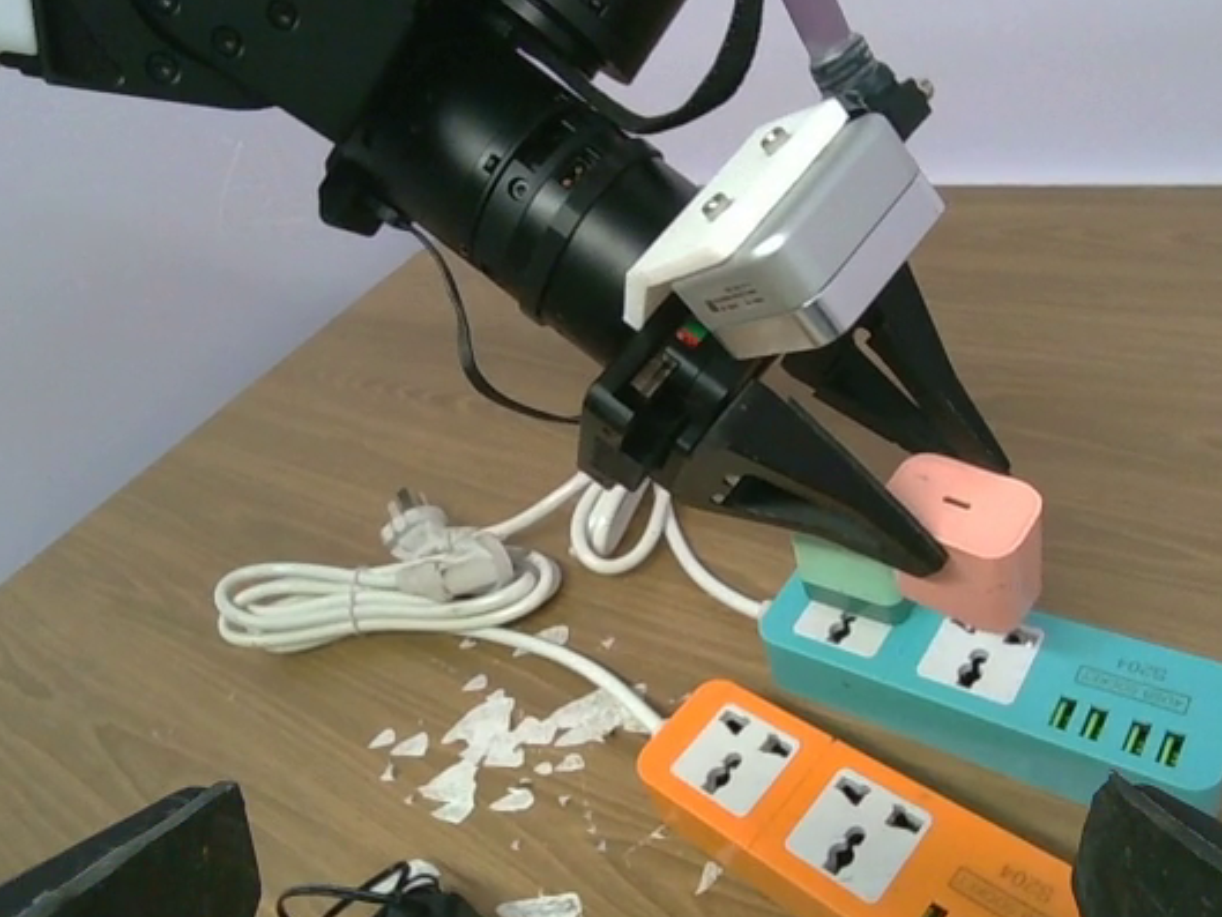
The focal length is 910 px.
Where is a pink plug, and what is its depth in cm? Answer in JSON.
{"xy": [980, 513], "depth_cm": 24.7}
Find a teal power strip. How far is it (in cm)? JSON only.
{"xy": [1054, 701], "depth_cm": 28.8}
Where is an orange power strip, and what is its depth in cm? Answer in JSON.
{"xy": [945, 901], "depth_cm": 25.3}
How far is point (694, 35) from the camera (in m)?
0.669
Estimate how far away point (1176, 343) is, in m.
0.438
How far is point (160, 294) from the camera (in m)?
0.686
